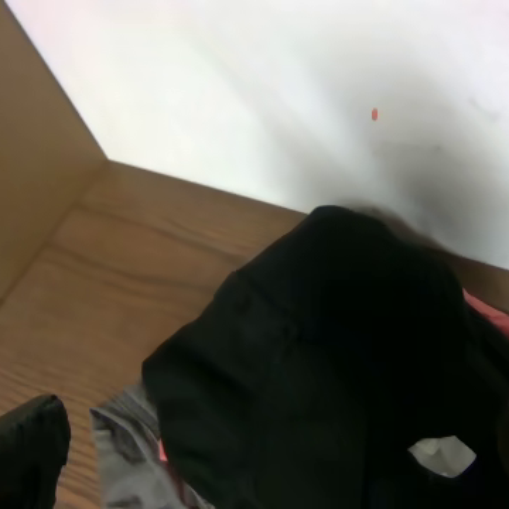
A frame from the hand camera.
**Question:** How far left or right should I steer the arm to line up with the small white tag at pixel column 439, row 455 in inches? Format: JSON Count right as positive.
**Answer:** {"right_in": 3.6}

**Question:** depth of the small white tag at pixel column 439, row 455
Use inches. Format: JSON
**Answer:** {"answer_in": 10.6}

**Question:** How much approach distance remains between the fingertips and the black garment at pixel column 323, row 340 in inches? Format: JSON
**Answer:** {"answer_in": 6.7}

**Question:** Relative to my gripper, is the black garment at pixel column 323, row 340 on the left or the right? Format: JSON
**Answer:** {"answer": "right"}

